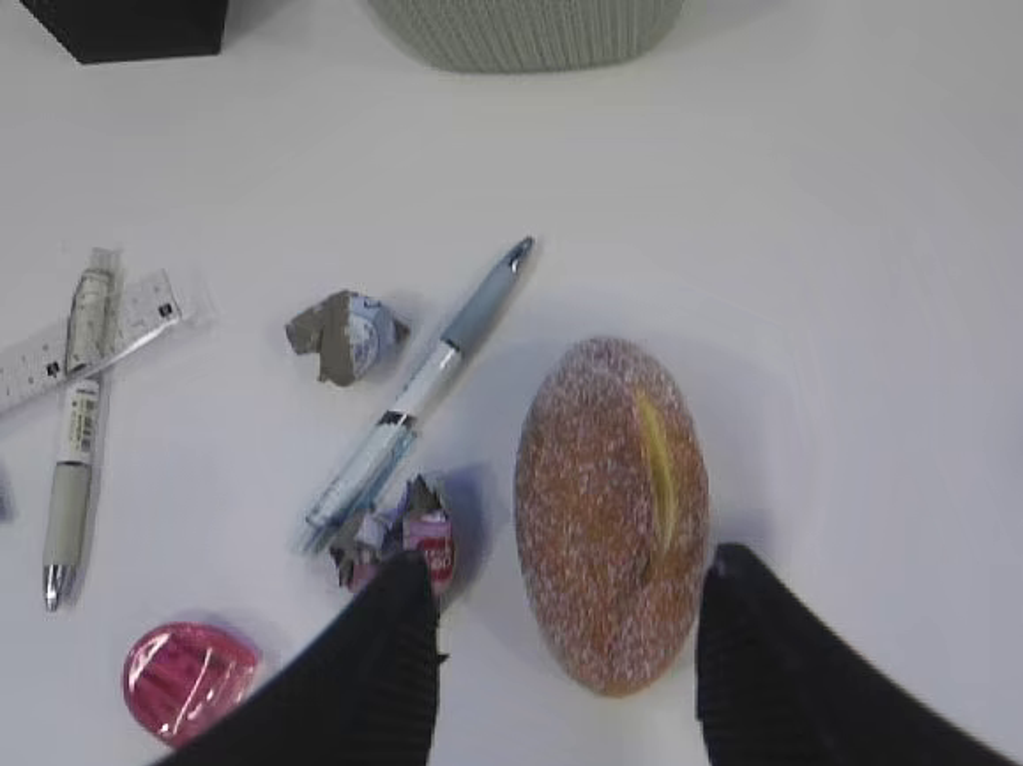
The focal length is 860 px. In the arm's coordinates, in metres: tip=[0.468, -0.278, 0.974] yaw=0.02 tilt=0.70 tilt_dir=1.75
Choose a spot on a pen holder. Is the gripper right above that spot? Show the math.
Pen holder: pixel (481, 36)
Going straight down, the gripper lands at: (615, 595)
Gap right in the image: about -0.051 m
Gap up in the image: about 0.221 m
Image right, in the arm's axes = (cos(yaw), sin(yaw)) = (cos(0.02), sin(0.02)) = (1.000, 0.020)
Image up, in the arm's axes = (-sin(yaw), cos(yaw)) = (-0.020, 1.000)
Move = gap right * image right + gap up * image up = -0.051 * (1.000, 0.020) + 0.221 * (-0.020, 1.000) = (-0.055, 0.220) m
Target = tip + move = (0.468, -0.278) + (-0.055, 0.220) = (0.413, -0.058) m
Length of the move = sqrt((-0.055)^2 + 0.220^2) = 0.227 m
Lined up (within 0.02 m)? 0.227 >= 0.02, so no
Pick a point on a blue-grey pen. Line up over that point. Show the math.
Blue-grey pen: pixel (359, 484)
Going straight down, the gripper lands at: (615, 595)
Gap right in the image: about -0.097 m
Gap up in the image: about 0.043 m
Image right, in the arm's axes = (cos(yaw), sin(yaw)) = (cos(0.02), sin(0.02)) = (1.000, 0.020)
Image up, in the arm's axes = (-sin(yaw), cos(yaw)) = (-0.020, 1.000)
Move = gap right * image right + gap up * image up = -0.097 * (1.000, 0.020) + 0.043 * (-0.020, 1.000) = (-0.098, 0.041) m
Target = tip + move = (0.468, -0.278) + (-0.098, 0.041) = (0.370, -0.237) m
Length of the move = sqrt((-0.098)^2 + 0.041^2) = 0.106 m
Lined up already (within 0.02 m)? 0.106 >= 0.02, so no
